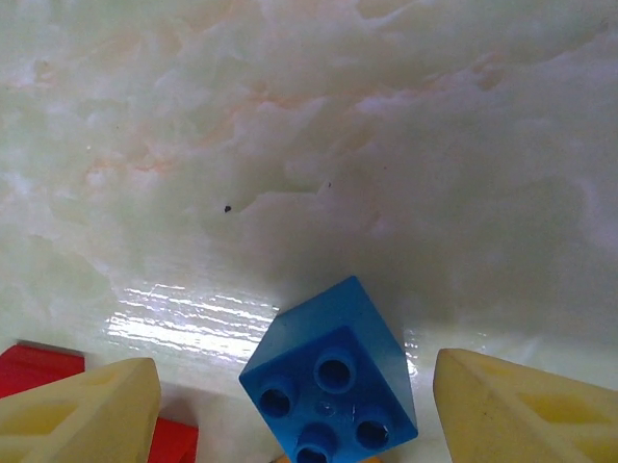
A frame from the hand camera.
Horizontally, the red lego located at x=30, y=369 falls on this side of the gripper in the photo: left
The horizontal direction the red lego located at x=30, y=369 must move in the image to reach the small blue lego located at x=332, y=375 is right.
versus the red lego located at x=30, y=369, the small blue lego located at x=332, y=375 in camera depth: closer
